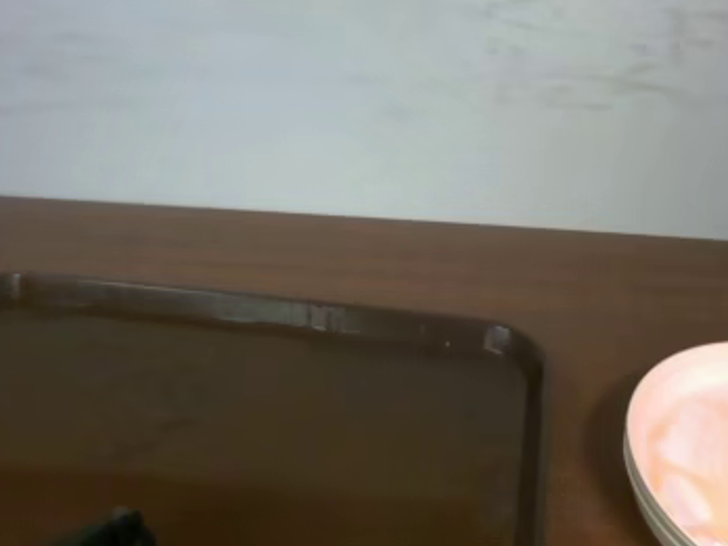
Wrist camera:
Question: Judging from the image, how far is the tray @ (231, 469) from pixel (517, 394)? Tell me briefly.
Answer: Straight line: 16.3 centimeters.

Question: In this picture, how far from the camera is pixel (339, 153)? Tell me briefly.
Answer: I'd estimate 61.2 centimeters.

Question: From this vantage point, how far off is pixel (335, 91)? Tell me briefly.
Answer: Approximately 58.7 centimeters.

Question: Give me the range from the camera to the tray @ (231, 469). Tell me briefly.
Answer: I'd say 34.8 centimeters.

